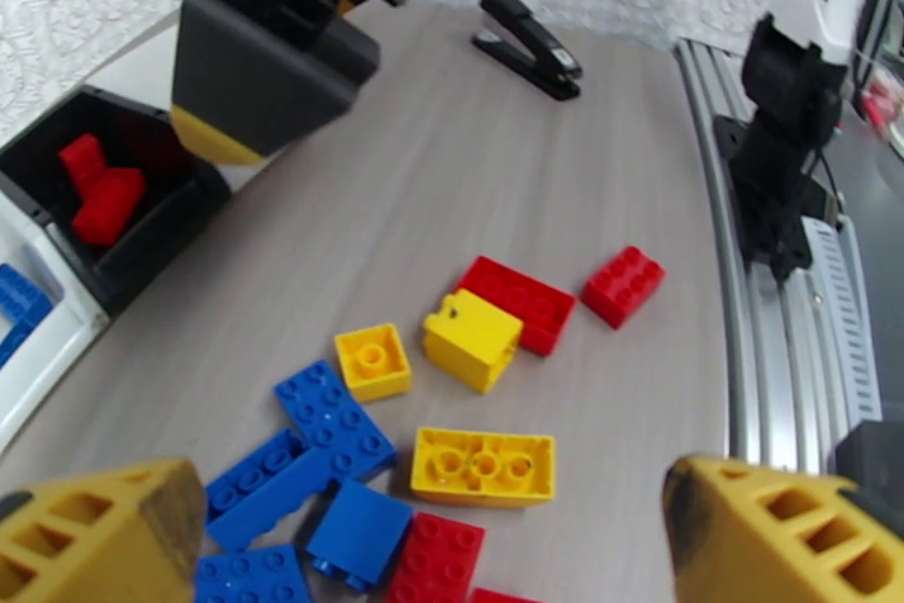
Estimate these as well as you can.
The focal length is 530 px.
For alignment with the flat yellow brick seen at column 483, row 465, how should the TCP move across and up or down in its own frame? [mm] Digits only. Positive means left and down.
(-26, 114)
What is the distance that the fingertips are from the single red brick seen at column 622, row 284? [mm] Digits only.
240
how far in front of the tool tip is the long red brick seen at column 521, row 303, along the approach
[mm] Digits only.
180
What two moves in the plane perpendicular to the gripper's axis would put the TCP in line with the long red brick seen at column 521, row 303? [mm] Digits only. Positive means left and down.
(-52, 78)
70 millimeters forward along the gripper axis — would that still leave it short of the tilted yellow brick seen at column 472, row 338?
yes
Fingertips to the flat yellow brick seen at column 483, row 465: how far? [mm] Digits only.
152
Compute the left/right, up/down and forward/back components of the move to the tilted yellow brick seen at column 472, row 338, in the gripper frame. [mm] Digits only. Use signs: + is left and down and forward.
(-23, 77, 149)
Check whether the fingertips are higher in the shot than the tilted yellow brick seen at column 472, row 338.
no
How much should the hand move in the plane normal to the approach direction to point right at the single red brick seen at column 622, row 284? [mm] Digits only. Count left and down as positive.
(-117, 76)
